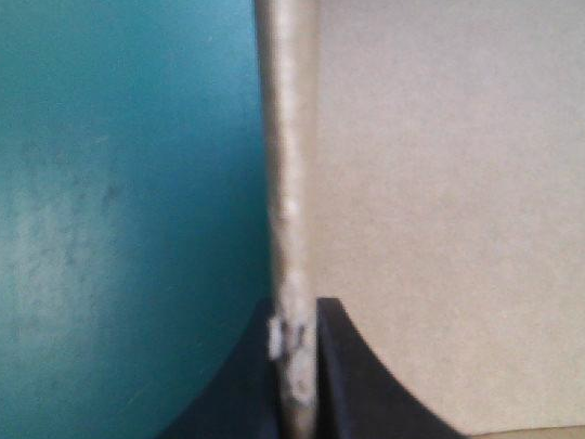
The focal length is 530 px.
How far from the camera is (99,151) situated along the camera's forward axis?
0.246 meters

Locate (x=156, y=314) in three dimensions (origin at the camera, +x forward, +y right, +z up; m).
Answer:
(0.258, -0.065, -0.045)

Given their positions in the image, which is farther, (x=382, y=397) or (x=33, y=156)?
(x=33, y=156)

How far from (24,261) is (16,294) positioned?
0.016 meters

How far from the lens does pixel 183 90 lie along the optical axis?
0.796 feet

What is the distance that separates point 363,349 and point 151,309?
7.23 inches

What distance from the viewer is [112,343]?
0.260 m

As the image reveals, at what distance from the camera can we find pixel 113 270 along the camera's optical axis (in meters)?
0.255

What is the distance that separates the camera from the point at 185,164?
0.248 m

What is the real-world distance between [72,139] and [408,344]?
0.567ft

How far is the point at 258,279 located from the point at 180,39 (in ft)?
0.381

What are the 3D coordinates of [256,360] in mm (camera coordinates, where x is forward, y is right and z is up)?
(90, -6, -23)

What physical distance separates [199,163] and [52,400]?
0.440ft

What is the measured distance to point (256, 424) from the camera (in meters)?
0.072

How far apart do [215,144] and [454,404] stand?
15.3 centimetres

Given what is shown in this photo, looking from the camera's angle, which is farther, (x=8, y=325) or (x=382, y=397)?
(x=8, y=325)

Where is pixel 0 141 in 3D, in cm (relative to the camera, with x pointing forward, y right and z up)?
(24.4, -13.2, 3.5)

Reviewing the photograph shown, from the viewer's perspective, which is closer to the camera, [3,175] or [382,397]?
[382,397]

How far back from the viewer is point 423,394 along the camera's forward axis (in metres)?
0.226

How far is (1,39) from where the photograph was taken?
0.779 ft

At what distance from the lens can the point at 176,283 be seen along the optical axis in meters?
0.257
